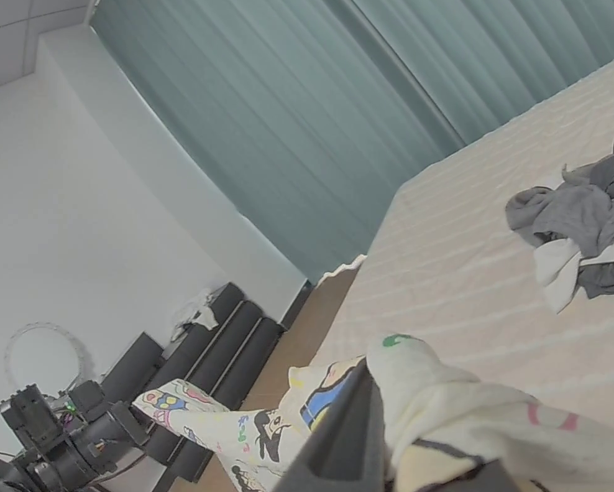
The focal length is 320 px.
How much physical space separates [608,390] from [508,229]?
43.5 centimetres

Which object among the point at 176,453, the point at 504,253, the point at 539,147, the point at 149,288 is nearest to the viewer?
the point at 504,253

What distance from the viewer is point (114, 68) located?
2188mm

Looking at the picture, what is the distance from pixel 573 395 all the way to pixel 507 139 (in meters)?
0.94

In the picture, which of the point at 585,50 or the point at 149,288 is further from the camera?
the point at 149,288

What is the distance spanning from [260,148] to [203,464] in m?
1.95

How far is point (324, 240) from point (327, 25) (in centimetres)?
142.4

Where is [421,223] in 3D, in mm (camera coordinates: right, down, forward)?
(377, -68, 1024)

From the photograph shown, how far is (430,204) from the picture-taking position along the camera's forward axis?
1074mm

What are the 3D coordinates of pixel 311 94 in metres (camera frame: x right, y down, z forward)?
(0.002, -0.818, 1.646)

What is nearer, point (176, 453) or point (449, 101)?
point (449, 101)

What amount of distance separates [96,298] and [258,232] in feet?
4.09

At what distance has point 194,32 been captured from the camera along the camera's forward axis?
1739 mm

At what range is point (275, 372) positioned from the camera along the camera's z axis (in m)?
2.08

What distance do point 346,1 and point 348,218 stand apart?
4.240 ft

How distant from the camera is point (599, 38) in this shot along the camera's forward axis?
0.80 m

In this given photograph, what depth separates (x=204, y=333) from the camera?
2.10 m

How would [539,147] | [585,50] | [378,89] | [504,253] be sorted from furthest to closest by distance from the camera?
[378,89], [585,50], [539,147], [504,253]

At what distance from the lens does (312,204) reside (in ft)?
7.11

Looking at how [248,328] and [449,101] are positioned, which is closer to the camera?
[449,101]

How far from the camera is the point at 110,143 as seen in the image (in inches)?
81.11

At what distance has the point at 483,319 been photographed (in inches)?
20.64

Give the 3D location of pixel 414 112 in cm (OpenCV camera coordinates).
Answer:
(51.9, -65.6, 144.1)
